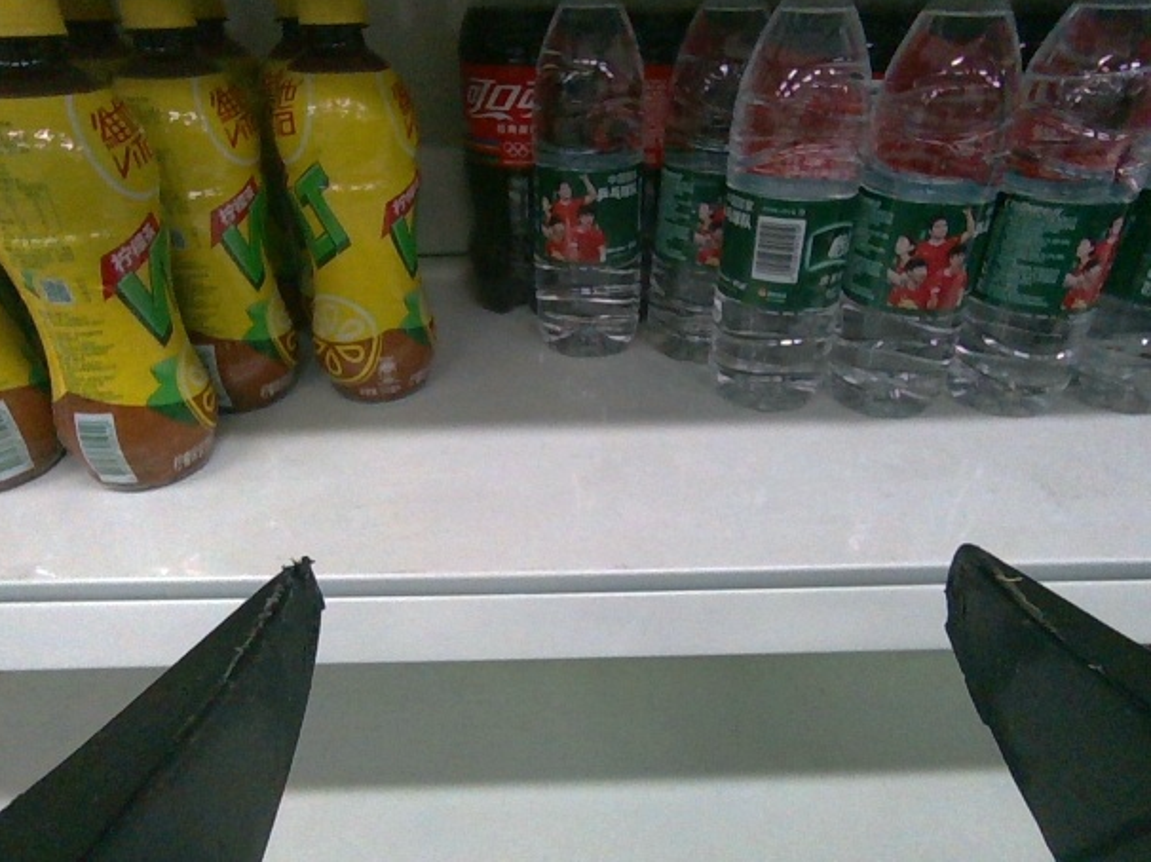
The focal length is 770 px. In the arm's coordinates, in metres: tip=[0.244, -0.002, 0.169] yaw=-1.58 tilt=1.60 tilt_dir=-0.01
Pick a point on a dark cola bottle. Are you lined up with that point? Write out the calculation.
Dark cola bottle: at (508, 18)
Where the gripper would land if lowered straight down: below the image
Gap right in the image ≈ -0.035 m
Gap up in the image ≈ 0.411 m
Image right, in the arm's axes = (cos(yaw), sin(yaw)) = (cos(-1.58), sin(-1.58)) = (-0.009, -1.000)
Image up, in the arm's axes = (-sin(yaw), cos(yaw)) = (1.000, -0.009)
Move = gap right × image right + gap up × image up = -0.035 × (-0.009, -1.000) + 0.411 × (1.000, -0.009) = (0.411, 0.031) m
Goal = tip + move = (0.244, -0.002) + (0.411, 0.031) = (0.655, 0.029) m
Length of the move = √(0.411² + 0.031²) = 0.412 m
Lined up (within 0.02 m)? 0.412 ≥ 0.02, so no
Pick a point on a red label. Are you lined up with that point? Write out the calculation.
Red label: at (498, 92)
Where the gripper would land if lowered straight down: below the image
Gap right in the image ≈ -0.041 m
Gap up in the image ≈ 0.401 m
Image right, in the arm's axes = (cos(yaw), sin(yaw)) = (cos(-1.58), sin(-1.58)) = (-0.009, -1.000)
Image up, in the arm's axes = (-sin(yaw), cos(yaw)) = (1.000, -0.009)
Move = gap right × image right + gap up × image up = -0.041 × (-0.009, -1.000) + 0.401 × (1.000, -0.009) = (0.401, 0.037) m
Goal = tip + move = (0.244, -0.002) + (0.401, 0.037) = (0.645, 0.035) m
Length of the move = √(0.401² + 0.037²) = 0.403 m
Lined up (within 0.02 m)? 0.403 ≥ 0.02, so no
